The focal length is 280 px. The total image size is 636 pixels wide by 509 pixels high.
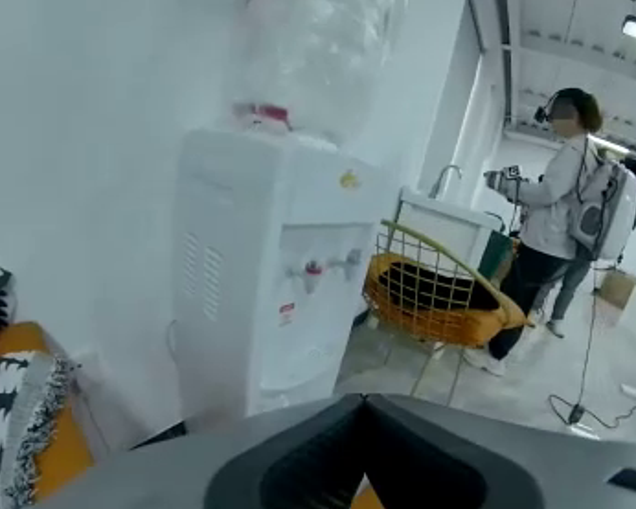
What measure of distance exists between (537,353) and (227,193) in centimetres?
215.8

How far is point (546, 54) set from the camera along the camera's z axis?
1890 mm

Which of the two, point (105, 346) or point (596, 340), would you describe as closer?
point (105, 346)

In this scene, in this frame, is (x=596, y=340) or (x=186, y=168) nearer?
(x=186, y=168)

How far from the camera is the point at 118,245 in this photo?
43.6 centimetres

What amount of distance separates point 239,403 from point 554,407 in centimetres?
156.6

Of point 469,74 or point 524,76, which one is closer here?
point 469,74

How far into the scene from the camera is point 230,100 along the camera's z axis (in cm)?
42.4

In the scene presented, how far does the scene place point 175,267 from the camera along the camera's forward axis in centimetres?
52.2

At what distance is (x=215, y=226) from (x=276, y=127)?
0.556 ft

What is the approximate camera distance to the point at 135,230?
452mm

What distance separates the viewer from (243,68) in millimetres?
395

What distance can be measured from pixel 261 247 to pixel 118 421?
571mm

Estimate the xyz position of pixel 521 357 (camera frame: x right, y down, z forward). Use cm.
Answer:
(130.7, 67.6, 144.9)

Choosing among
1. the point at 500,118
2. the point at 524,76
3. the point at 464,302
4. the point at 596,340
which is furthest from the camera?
the point at 500,118

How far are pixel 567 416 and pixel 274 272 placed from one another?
1.642m

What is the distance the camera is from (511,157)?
407.9 cm

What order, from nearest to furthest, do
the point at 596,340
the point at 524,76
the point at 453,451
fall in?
the point at 453,451 → the point at 596,340 → the point at 524,76

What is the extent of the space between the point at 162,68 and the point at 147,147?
131mm

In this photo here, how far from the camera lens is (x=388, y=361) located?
1.250 m

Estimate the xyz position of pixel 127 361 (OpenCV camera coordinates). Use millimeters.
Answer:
(-399, 215, 505)

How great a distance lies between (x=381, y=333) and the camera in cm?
147.8

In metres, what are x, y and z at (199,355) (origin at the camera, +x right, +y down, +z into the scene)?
(-0.236, 0.196, 0.514)
